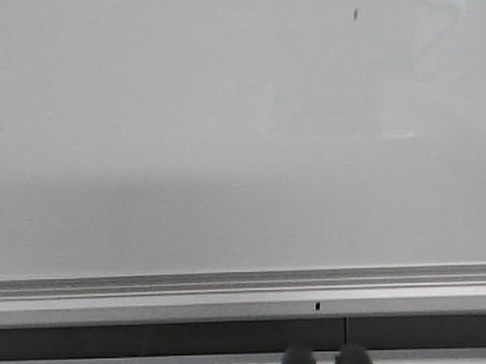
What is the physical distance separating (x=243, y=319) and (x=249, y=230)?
0.123 ft

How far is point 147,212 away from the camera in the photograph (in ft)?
0.883

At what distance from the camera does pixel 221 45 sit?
0.232m

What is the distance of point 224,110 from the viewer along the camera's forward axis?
244 millimetres

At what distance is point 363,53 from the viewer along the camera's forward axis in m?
0.232

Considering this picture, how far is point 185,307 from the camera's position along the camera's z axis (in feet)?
0.904

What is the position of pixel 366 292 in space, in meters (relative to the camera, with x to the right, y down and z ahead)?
(0.047, 0.042, 0.259)

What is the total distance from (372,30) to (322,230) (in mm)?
83

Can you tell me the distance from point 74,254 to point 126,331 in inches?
1.46

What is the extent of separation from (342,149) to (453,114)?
42 mm

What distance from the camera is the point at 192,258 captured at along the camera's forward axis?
28.2 cm

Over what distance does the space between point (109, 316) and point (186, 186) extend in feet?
0.213

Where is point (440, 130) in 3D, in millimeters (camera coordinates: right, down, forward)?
(72, -19, 247)

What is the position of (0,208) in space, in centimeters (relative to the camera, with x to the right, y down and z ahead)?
(-8.9, 1.0, 27.1)

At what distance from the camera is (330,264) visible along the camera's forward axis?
0.281 metres

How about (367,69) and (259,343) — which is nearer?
(367,69)

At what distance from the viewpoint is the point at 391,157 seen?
0.831ft

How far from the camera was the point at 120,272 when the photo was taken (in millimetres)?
288

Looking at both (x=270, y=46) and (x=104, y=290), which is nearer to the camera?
(x=270, y=46)

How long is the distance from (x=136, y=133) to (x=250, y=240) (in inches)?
2.45

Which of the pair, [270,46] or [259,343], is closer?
[270,46]
